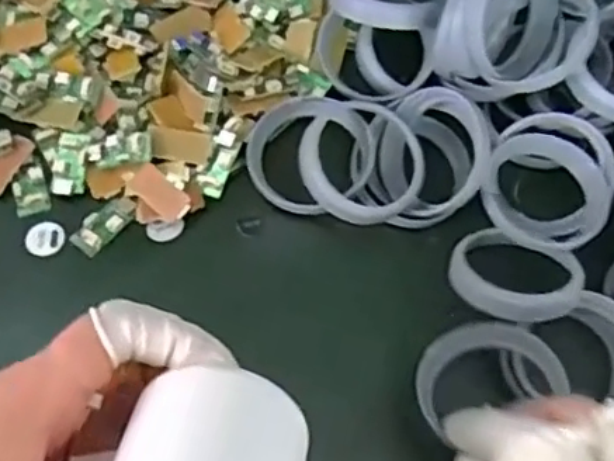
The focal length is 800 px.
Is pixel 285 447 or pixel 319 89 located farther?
pixel 319 89

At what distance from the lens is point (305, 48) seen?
16.49 inches

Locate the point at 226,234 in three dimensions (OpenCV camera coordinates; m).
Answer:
(-0.038, 0.002, 0.374)

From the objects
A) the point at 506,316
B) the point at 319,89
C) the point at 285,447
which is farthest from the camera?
the point at 319,89

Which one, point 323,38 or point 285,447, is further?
point 323,38

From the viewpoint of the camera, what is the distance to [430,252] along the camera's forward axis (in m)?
0.388

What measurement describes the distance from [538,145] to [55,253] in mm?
236

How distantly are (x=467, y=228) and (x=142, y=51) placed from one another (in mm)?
188

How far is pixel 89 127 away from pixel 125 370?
166 mm

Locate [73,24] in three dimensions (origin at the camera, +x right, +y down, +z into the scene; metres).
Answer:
(-0.119, -0.105, 0.406)

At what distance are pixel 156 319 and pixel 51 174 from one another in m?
0.155

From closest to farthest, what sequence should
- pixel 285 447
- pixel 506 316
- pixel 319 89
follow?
pixel 285 447, pixel 506 316, pixel 319 89

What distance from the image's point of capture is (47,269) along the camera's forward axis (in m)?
0.368

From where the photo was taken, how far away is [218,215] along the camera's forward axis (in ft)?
1.231

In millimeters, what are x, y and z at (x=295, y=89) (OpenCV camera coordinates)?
(-6, -71, 400)

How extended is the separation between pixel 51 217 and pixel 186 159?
0.225 feet

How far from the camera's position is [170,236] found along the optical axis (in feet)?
1.217

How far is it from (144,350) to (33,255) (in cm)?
14.0

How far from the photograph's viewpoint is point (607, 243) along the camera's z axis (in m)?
0.388

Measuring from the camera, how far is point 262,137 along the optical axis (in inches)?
15.14

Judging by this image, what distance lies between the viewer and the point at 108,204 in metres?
0.380

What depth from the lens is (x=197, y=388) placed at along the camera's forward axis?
23.6 centimetres

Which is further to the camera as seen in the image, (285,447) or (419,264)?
(419,264)
